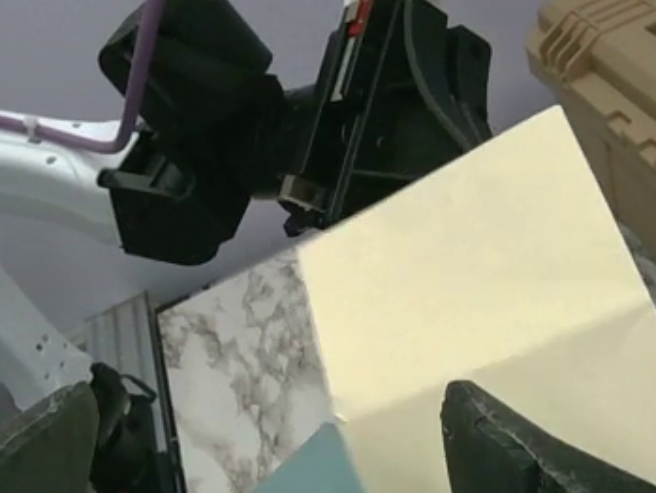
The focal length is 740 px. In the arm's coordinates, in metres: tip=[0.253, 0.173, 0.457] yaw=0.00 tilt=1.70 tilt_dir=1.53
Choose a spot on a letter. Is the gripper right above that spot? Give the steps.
Letter: pixel (497, 335)
Spot straight below the gripper: below the image
Offset right in the image ≈ 0.047 m
Offset up in the image ≈ 0.060 m
Image right, in the arm's axes = (cos(yaw), sin(yaw)) = (cos(0.00), sin(0.00)) = (1.000, 0.000)
Image up, in the arm's axes = (-sin(yaw), cos(yaw)) = (0.000, 1.000)
Move = offset right × image right + offset up × image up = 0.047 × (1.000, 0.000) + 0.060 × (0.000, 1.000) = (0.047, 0.060) m
Goal = tip + move = (0.253, 0.173) + (0.047, 0.060) = (0.300, 0.233) m
Distance to move = √(0.047² + 0.060²) = 0.076 m
Lined up (within 0.02 m)? 0.076 ≥ 0.02, so no
